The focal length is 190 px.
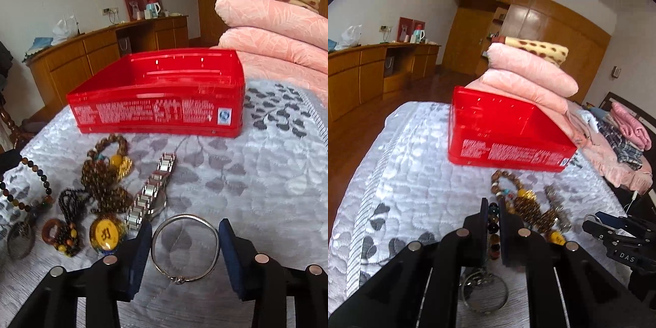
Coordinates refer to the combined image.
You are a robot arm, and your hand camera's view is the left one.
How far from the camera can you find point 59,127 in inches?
12.39

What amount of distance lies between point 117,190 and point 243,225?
0.374 ft

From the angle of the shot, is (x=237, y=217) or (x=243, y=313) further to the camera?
(x=237, y=217)

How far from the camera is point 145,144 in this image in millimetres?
231

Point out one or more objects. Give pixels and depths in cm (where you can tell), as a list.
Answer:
- silver bangle (185,249)
- brown bead bracelet (109,148)
- silver watch (152,193): 16.2 cm
- yellow pendant necklace (107,233)
- wooden cabinet (100,50): 143.2 cm
- ring (45,233)

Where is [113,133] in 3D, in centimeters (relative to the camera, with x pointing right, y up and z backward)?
(-7.3, 4.4, -26.0)

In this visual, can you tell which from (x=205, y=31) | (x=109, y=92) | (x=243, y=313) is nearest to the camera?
(x=243, y=313)

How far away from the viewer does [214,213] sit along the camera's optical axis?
0.149 metres

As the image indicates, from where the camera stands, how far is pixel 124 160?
203mm

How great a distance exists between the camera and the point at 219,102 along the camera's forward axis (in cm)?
18.6

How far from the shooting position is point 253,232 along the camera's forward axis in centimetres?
12.9

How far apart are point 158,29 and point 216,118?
232.7 centimetres

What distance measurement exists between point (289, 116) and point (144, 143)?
0.218 m

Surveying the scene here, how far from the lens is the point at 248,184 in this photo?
164mm

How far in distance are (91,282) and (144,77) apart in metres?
0.431

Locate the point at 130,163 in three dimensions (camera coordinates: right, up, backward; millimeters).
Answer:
(-36, 1, -201)

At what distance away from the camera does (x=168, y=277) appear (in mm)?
117

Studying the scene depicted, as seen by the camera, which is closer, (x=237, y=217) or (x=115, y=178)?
(x=237, y=217)
